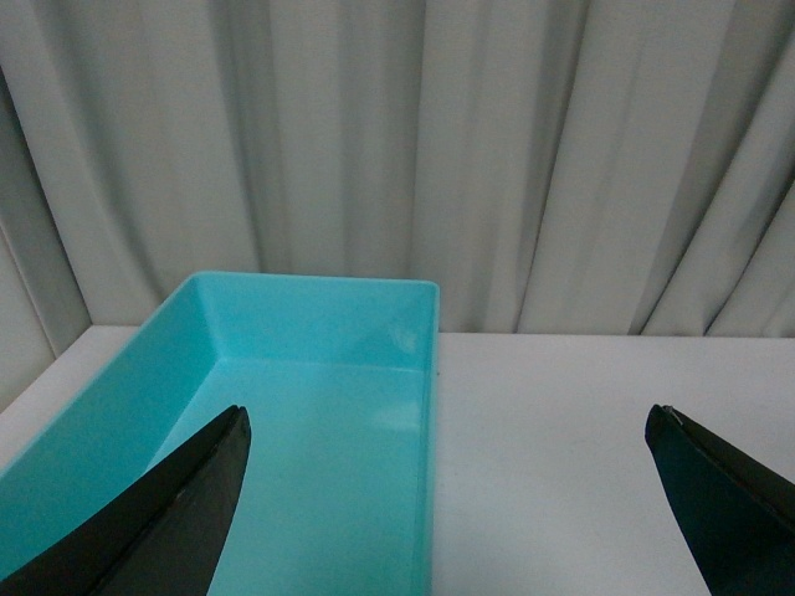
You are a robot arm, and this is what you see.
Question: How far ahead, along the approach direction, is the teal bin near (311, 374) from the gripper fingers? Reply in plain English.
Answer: Depth-wise, along the approach, the teal bin near (311, 374) lies in front of the fingers by 32.6 centimeters.

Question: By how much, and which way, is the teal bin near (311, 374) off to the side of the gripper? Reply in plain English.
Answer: Lining my fingers up with the teal bin near (311, 374) takes a sideways move of 9.6 centimeters to the left.

